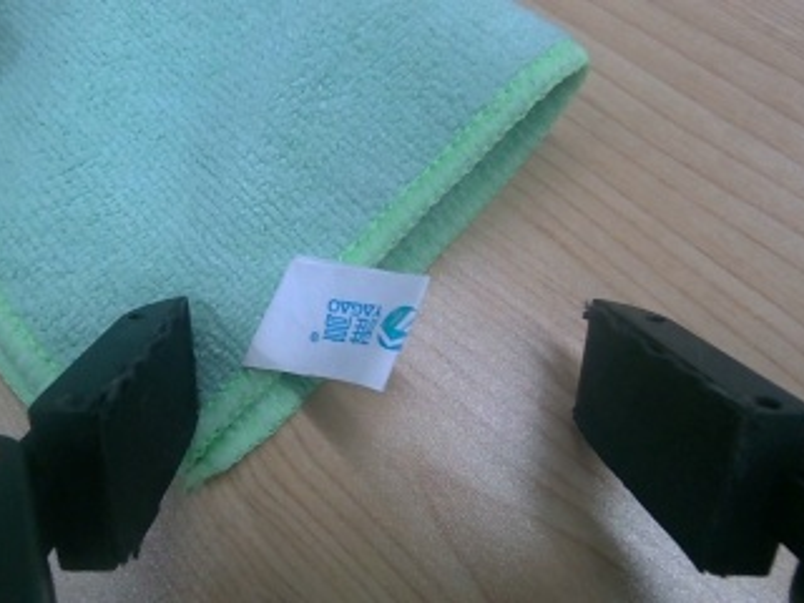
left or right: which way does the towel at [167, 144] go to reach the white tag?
Right
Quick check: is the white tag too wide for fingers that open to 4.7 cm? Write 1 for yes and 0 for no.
0
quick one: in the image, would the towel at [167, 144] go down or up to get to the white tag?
Down
